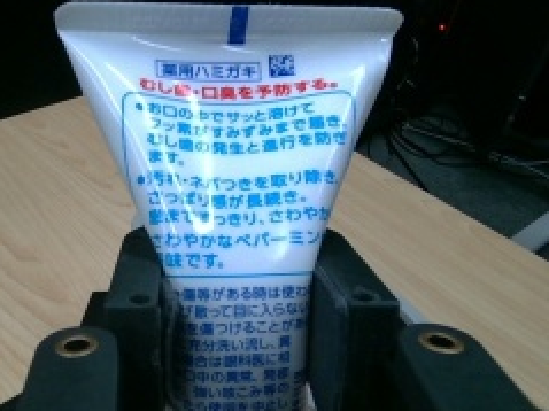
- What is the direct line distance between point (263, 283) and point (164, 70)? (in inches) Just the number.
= 1.6
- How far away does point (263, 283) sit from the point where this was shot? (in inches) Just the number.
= 3.3
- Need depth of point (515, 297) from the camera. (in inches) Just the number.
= 16.7
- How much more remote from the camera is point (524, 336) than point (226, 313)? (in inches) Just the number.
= 12.2
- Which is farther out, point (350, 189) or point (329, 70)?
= point (350, 189)
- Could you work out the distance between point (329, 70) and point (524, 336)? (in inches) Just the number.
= 14.5
